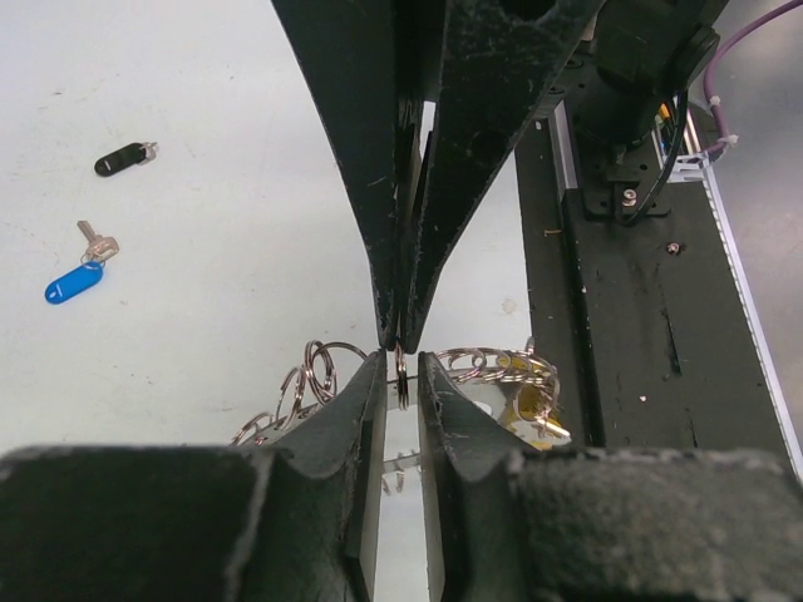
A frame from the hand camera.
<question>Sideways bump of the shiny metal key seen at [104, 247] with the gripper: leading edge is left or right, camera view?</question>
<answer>left</answer>
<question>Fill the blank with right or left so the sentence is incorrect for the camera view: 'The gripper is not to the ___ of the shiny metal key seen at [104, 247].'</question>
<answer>right</answer>
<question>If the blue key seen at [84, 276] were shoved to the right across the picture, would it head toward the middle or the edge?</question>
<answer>the middle</answer>
